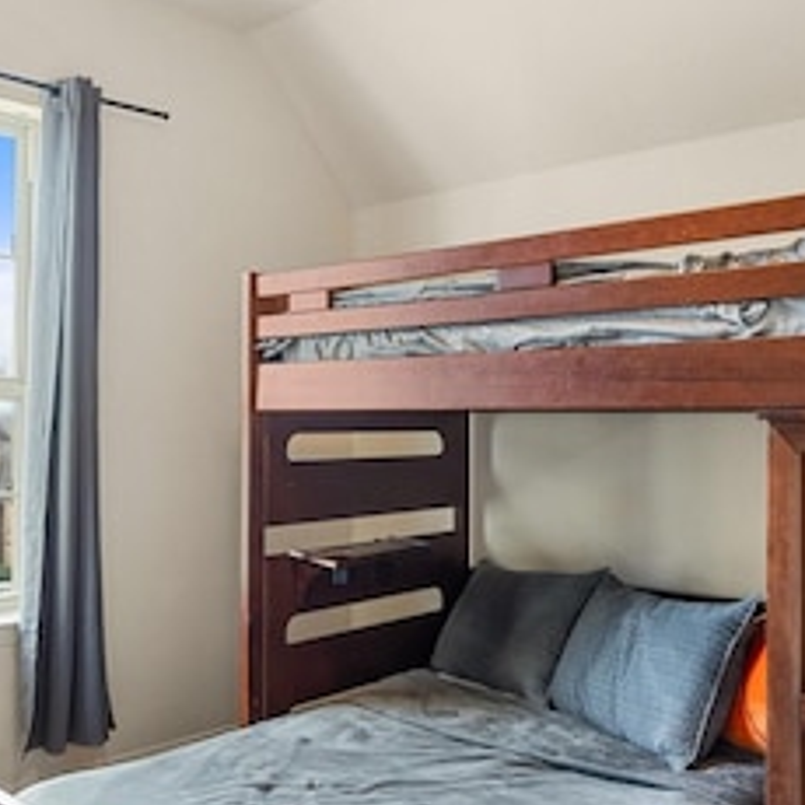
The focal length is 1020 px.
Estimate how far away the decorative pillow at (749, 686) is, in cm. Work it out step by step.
Opposite edges: (761, 619), (759, 754)
Physical size ≈ 34.7 cm
Size in the image = √((761 - 759)² + (754 - 619)²) = 135 px
Distance = focal length · physical size / size in the image = 1020 · 34.7 / 135 = 262.2 cm
